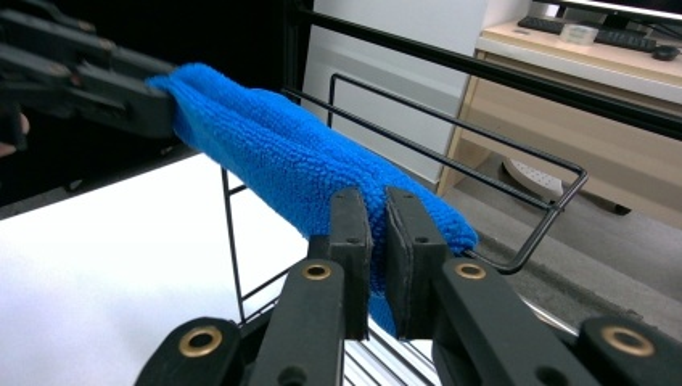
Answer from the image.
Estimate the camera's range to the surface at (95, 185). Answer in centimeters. 148.0
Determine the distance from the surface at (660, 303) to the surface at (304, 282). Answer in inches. 66.9
